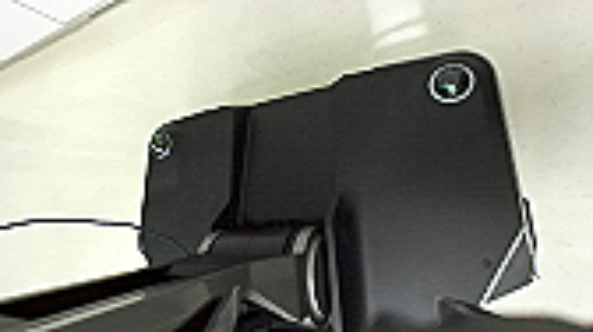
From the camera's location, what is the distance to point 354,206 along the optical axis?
453 millimetres

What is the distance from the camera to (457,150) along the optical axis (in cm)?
42.6

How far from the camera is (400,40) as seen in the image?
0.76 metres

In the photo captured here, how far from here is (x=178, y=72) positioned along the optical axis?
106.3 cm

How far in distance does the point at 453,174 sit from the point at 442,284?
0.464 ft

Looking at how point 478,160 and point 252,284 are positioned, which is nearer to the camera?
point 252,284

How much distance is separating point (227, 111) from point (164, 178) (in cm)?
19.5

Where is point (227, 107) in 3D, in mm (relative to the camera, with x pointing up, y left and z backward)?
(114, 133, -627)

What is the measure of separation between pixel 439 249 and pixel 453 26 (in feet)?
1.78

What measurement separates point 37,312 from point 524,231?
1.594 feet

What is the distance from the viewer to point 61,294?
25.4 centimetres

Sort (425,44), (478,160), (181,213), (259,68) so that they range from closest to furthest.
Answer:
(478,160) → (181,213) → (425,44) → (259,68)

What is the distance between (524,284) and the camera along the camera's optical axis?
0.39 meters

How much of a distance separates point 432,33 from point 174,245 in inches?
28.29

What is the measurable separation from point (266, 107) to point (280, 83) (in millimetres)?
280

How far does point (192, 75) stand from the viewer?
1.03 m

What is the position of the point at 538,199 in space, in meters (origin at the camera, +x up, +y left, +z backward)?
(-0.063, -0.448, -0.584)

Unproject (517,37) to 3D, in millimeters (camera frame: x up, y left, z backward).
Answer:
(263, -454, -648)

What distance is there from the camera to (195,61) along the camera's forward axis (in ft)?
3.39

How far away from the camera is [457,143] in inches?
16.83

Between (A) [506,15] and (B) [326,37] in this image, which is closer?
(A) [506,15]

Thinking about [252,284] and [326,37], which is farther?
[326,37]

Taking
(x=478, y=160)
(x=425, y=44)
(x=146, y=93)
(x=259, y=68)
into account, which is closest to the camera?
(x=478, y=160)
